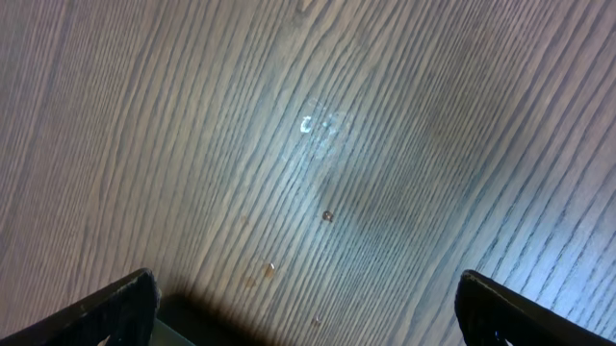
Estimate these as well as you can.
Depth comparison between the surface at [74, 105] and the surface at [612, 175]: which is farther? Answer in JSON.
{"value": "surface at [74, 105]"}
